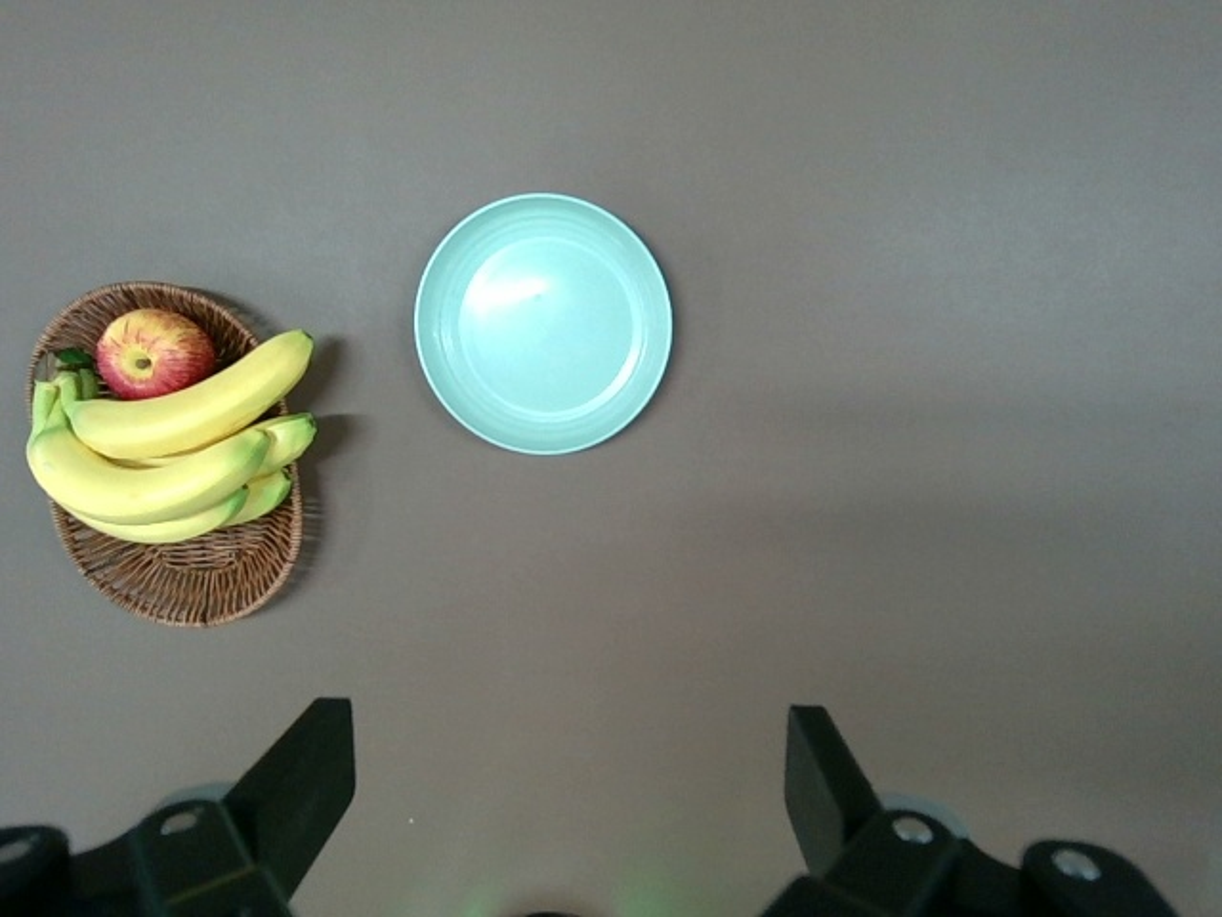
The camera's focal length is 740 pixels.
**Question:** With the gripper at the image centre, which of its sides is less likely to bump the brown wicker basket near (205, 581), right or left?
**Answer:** right

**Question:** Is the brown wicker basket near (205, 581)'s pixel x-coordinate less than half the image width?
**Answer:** yes

